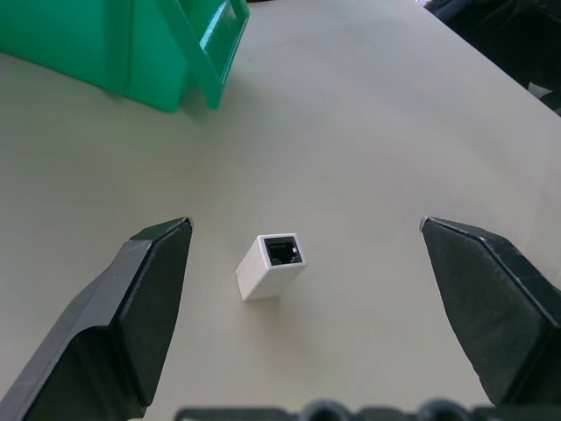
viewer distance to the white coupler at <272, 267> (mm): 145
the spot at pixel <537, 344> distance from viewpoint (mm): 60
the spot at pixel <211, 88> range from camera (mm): 194
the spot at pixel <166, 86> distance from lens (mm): 192
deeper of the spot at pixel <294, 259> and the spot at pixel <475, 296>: spot at pixel <294, 259>
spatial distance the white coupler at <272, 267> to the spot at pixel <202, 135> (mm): 111
